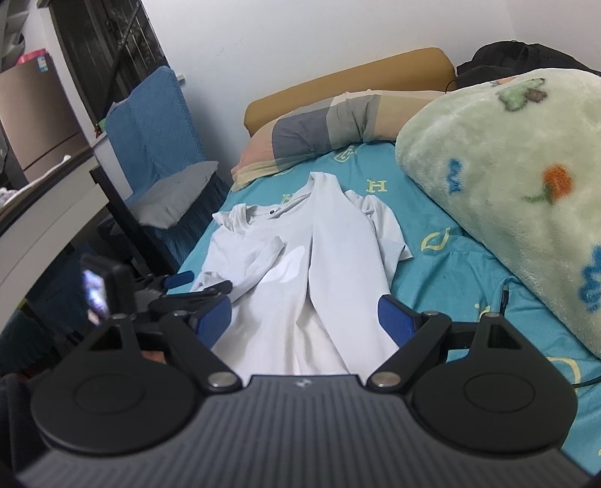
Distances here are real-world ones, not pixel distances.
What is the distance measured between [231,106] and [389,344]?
1164 mm

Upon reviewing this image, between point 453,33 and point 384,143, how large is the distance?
0.58 meters

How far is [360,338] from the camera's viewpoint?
0.27 m

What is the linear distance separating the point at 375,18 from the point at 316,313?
0.99m

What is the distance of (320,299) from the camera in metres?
0.33

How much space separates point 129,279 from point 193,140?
3.171 ft

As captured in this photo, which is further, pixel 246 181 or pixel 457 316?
pixel 246 181

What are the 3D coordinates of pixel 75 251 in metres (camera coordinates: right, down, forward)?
(-1.022, 0.065, 0.920)

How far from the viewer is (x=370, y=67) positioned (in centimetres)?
84.0

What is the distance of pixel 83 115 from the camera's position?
135.8cm

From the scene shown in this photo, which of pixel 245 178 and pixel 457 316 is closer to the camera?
pixel 457 316

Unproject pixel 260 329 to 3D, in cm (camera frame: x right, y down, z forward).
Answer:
(-6.0, 11.8, 34.1)

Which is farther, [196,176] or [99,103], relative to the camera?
[99,103]

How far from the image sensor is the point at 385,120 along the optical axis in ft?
2.09

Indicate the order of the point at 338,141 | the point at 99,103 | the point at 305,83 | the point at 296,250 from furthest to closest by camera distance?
the point at 99,103
the point at 305,83
the point at 338,141
the point at 296,250

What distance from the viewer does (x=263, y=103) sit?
986mm

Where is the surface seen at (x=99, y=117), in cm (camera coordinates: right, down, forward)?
(-141.8, -81.9, 138.4)

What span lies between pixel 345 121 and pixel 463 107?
1.307 ft

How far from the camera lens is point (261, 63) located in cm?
95.2

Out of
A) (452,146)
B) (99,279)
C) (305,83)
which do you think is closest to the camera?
(99,279)

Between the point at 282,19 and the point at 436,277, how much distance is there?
3.394 ft

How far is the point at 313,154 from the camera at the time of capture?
0.71 m

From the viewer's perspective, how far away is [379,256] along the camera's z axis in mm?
342
